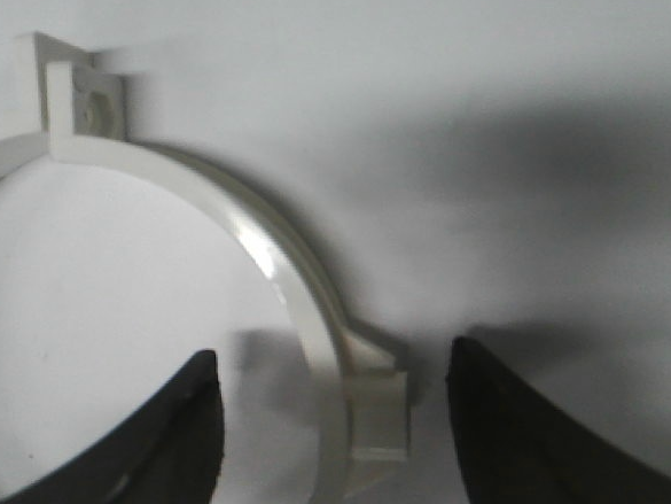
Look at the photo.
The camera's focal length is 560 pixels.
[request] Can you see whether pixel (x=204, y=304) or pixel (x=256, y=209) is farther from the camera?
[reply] pixel (x=204, y=304)
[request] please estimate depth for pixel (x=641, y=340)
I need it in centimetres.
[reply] 12 cm
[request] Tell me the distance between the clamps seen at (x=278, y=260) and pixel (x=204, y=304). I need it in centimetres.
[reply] 4 cm
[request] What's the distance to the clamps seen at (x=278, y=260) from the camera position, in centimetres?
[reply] 12 cm
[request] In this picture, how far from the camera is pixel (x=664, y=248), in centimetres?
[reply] 12 cm
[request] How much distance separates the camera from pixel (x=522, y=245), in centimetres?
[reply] 12 cm
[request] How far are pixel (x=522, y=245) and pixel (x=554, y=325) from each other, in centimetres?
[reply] 2 cm
